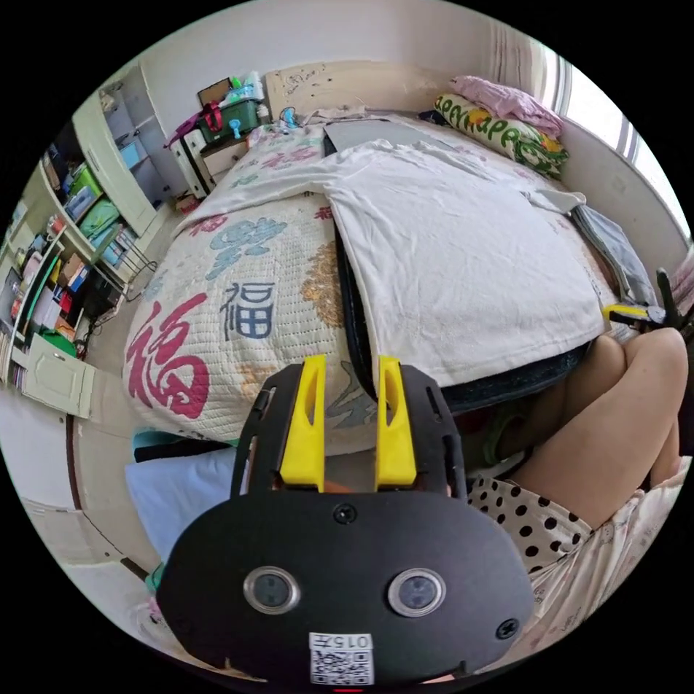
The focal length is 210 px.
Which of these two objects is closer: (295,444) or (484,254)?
(295,444)

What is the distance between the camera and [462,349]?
234 mm

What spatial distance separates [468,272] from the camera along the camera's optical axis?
0.271 meters

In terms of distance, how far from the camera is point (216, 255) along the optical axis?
1.136 feet

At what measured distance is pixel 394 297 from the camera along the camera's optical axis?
0.850ft

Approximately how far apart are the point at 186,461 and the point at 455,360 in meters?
0.540

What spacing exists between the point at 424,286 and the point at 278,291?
214 mm

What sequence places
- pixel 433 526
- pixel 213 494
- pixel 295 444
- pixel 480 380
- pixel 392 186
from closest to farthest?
pixel 433 526 → pixel 295 444 → pixel 480 380 → pixel 213 494 → pixel 392 186

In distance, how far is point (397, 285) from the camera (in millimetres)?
266

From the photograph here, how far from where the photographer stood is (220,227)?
402 mm

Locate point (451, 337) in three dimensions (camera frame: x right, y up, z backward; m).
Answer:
(0.132, 0.012, -0.239)

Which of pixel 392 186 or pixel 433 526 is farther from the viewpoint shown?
pixel 392 186

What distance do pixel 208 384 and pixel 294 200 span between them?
0.444 metres

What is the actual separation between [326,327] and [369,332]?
57mm

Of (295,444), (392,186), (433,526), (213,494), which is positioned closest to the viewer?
(433,526)

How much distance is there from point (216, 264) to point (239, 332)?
0.179 metres

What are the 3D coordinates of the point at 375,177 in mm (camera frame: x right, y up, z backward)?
(66, 418, -402)

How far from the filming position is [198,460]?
321 mm

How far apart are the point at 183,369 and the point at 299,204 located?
1.382 feet

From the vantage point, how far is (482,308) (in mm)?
248

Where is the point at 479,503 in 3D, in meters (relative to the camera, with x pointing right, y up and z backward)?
(0.256, -0.301, -0.273)

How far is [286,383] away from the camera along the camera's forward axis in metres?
0.097

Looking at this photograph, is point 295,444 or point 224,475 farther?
point 224,475
